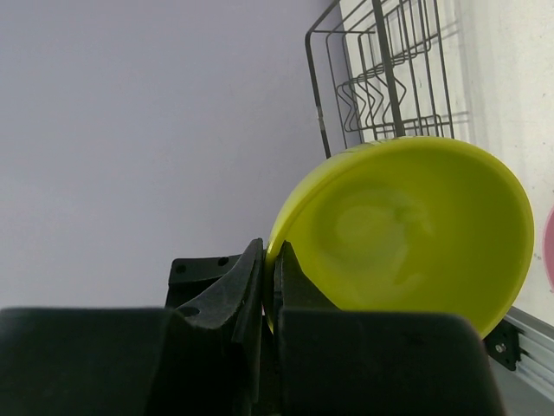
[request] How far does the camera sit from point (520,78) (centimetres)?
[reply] Roughly 35.1 cm.
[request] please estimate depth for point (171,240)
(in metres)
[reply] Its depth is about 0.714 m.
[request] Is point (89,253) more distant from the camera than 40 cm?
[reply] Yes.
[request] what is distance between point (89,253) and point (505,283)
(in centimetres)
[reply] Roughly 72.7 cm.
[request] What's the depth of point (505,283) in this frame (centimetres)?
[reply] Approximately 15.4 cm.
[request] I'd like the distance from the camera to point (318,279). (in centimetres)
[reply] Close to 17.6 cm.
